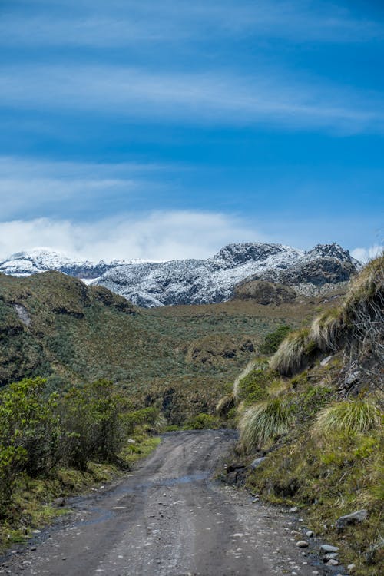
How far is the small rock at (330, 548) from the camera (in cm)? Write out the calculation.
Edges: (320, 549), (338, 549)
True span ≈ 27.0 cm
Span in the image = 338 - 320 = 18 px
Focal length ≈ 450 px
Depth = focal length · true span / span in the image = 450 · 27.0 / 18 = 675.0 cm
